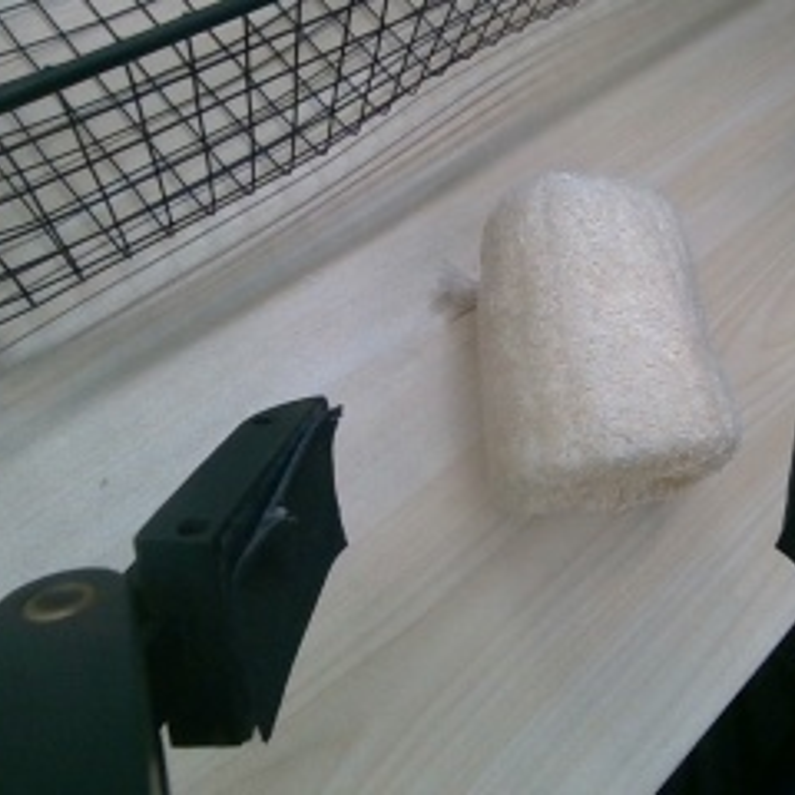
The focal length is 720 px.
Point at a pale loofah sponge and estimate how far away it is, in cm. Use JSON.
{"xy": [607, 405], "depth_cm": 16.2}
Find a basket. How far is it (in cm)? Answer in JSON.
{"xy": [28, 130], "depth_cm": 20.5}
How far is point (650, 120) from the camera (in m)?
0.270
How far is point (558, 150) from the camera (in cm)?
25.4
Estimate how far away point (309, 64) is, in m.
0.225
